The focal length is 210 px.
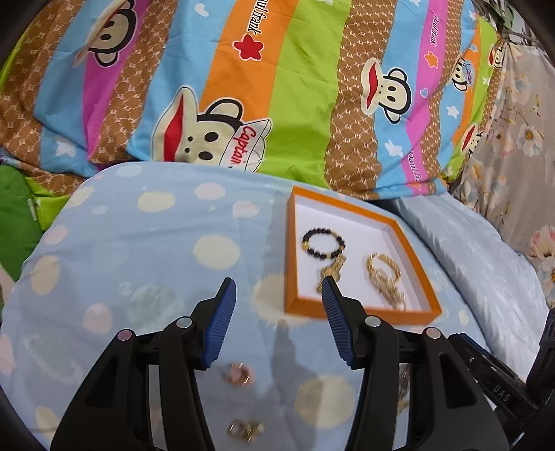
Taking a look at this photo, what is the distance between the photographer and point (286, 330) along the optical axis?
172 millimetres

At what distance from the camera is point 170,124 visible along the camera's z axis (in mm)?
307

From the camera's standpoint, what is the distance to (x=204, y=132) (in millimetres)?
333

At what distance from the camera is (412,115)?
1.649 ft

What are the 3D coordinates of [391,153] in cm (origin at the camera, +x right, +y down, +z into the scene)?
(29.5, -18.7, 47.5)

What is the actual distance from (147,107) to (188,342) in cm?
41.0

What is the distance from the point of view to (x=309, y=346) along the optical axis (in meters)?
0.164

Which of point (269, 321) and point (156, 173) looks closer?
point (269, 321)

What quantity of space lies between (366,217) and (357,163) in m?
0.161

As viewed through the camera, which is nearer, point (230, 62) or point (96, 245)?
point (96, 245)

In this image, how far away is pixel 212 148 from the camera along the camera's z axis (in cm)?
35.6

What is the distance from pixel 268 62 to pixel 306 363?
488mm

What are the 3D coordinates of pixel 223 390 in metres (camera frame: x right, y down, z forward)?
(-0.039, 0.118, 0.117)

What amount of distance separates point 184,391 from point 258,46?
1.625 ft

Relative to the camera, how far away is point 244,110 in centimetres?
35.2

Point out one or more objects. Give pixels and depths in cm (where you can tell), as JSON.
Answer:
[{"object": "striped cartoon-monkey quilt", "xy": [277, 104], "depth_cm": 37.0}, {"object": "black bead bracelet", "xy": [323, 243]}, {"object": "gold watch", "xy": [332, 272]}, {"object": "gold bangle", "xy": [381, 267]}, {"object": "orange-rimmed white tray", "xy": [381, 314]}]

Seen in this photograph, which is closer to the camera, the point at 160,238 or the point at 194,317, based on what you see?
the point at 194,317

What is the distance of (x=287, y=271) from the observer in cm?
22.4
